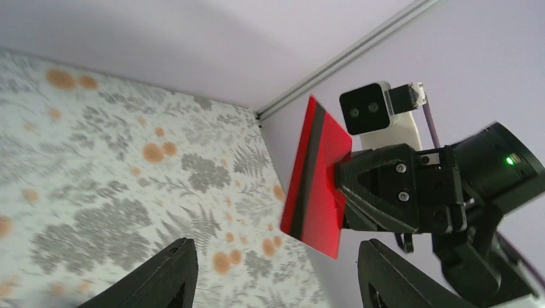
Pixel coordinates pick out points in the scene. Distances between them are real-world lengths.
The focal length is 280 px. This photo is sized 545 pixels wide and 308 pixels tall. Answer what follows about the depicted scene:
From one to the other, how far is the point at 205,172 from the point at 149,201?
0.485 ft

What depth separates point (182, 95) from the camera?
2.096 ft

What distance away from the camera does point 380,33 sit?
692 mm

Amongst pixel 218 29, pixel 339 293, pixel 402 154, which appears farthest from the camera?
pixel 339 293

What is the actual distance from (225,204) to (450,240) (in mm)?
428

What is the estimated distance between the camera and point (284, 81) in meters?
0.780

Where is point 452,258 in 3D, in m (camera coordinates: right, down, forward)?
(0.169, 0.100, 0.261)

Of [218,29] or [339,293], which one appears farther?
[339,293]

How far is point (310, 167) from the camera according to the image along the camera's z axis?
0.155 m

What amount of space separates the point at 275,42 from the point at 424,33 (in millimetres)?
363

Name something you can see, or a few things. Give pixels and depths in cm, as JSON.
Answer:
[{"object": "red striped card", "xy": [322, 193], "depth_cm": 16.0}]

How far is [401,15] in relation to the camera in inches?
26.20

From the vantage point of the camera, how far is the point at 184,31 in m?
0.479

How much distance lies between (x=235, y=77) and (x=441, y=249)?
54.8 cm

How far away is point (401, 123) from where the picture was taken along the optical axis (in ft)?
0.786

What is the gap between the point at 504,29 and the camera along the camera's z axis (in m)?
0.577

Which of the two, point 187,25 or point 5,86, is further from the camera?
point 187,25

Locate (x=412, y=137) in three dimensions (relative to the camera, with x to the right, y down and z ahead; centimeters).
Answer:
(11.9, -1.3, 23.8)
